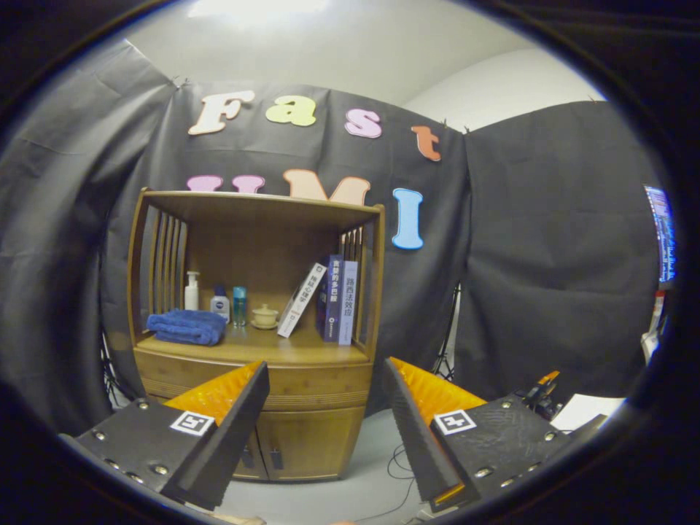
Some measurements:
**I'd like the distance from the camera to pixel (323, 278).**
67.9 cm.

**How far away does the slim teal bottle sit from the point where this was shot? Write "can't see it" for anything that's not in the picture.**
65.9 cm.

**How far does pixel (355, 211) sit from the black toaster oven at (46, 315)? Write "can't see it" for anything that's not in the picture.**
can't see it

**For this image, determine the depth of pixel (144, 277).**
64.8 cm.

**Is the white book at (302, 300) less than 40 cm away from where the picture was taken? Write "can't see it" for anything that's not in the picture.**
No.

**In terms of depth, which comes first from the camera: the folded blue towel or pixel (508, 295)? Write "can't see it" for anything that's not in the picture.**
The folded blue towel.

